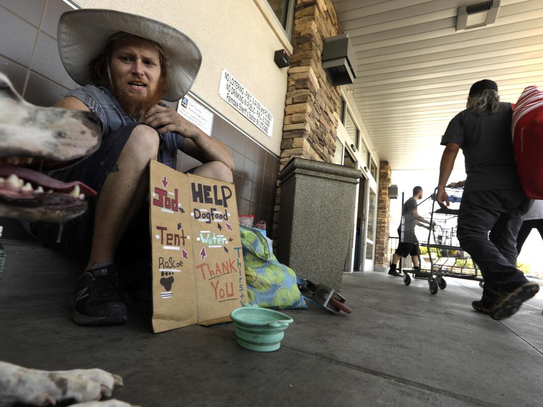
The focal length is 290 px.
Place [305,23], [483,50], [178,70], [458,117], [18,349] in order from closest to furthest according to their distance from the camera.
[18,349] → [178,70] → [458,117] → [305,23] → [483,50]

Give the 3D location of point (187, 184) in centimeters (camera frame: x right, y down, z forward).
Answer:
(-38, -9, 130)

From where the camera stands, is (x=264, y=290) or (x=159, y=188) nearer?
(x=159, y=188)

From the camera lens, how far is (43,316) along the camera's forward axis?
1.05 meters

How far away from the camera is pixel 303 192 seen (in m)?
2.50

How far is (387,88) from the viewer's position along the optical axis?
18.5 feet

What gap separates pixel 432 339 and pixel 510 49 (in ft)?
16.8

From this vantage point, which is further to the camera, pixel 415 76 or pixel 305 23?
pixel 415 76

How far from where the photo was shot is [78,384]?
562mm

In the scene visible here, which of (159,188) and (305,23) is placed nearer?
(159,188)

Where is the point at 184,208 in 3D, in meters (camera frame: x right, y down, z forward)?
(-0.37, 0.02, 1.25)

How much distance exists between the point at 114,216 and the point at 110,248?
129 mm

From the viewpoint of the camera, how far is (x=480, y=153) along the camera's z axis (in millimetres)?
2152

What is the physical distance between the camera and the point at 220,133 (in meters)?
2.45

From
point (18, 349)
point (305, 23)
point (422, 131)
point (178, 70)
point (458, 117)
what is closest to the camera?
point (18, 349)

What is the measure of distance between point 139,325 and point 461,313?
7.26 ft

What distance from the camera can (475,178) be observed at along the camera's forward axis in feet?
7.00

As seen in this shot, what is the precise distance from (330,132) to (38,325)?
158 inches

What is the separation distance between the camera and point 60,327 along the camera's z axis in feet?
3.18

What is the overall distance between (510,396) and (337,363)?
48 centimetres

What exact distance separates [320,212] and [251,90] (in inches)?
55.1

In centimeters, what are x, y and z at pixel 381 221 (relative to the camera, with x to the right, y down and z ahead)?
(344, 55, 902)

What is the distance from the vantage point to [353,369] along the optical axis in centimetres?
89
